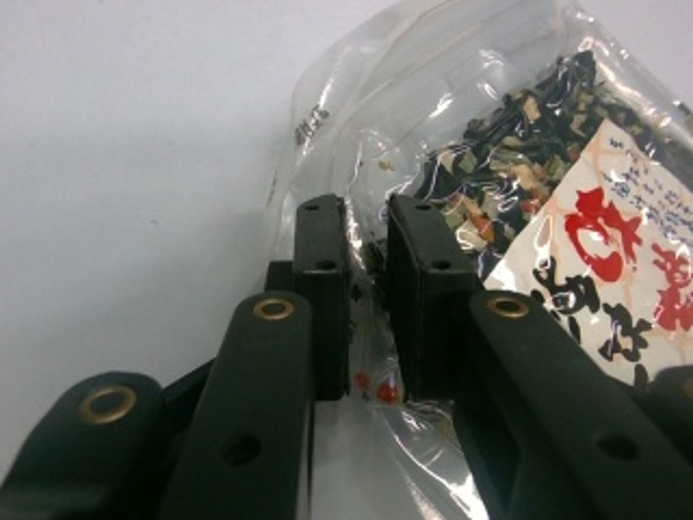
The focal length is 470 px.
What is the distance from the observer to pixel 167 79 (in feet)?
0.373

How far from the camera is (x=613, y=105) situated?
6.10 inches

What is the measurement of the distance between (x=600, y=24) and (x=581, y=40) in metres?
0.038

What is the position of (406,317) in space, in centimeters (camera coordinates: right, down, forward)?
(1.1, 1.1, 8.6)

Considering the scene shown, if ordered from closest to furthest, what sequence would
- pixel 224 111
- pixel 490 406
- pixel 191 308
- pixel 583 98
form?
pixel 490 406
pixel 191 308
pixel 224 111
pixel 583 98

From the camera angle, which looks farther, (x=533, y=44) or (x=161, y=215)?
(x=533, y=44)

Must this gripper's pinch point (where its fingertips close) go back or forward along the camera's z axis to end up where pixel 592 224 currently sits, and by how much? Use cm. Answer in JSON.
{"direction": "forward", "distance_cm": 2.0}

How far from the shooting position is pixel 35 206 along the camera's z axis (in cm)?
9.2

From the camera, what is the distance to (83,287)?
0.089 meters

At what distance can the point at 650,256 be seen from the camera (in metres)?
0.130

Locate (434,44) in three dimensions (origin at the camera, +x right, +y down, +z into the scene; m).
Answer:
(0.026, -0.064, 0.140)

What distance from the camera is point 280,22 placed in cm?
13.3

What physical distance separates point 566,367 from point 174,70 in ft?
0.354

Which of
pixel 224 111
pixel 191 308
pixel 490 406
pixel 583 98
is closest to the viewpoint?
pixel 490 406

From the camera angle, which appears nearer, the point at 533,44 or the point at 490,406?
the point at 490,406

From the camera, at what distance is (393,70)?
0.402 feet

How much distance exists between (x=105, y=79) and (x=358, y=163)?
63 millimetres

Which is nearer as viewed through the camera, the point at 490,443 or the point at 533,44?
the point at 490,443

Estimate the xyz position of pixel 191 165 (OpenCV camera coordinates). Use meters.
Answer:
(-0.035, -0.021, 0.106)

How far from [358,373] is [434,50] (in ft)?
0.321

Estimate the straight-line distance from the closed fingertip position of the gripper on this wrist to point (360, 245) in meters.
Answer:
0.007

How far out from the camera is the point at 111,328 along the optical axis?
0.088 meters

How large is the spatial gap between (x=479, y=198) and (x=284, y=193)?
49 mm

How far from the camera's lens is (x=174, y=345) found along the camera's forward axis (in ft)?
0.297

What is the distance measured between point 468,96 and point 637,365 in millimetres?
82

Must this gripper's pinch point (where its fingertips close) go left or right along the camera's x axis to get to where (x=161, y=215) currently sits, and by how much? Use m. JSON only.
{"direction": "left", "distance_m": 0.042}

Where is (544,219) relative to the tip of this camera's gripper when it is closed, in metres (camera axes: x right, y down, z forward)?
(0.049, -0.006, 0.014)
